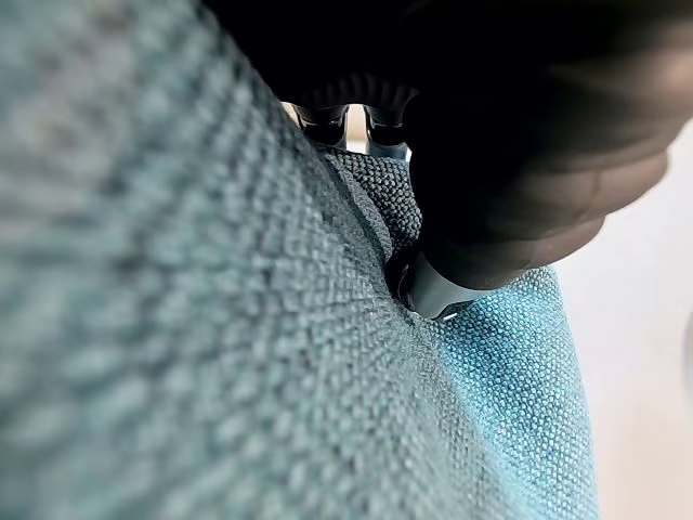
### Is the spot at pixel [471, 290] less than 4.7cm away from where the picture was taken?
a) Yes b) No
b

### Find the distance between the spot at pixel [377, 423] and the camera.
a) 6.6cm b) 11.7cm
a

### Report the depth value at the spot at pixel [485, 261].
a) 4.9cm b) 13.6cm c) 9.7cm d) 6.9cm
d

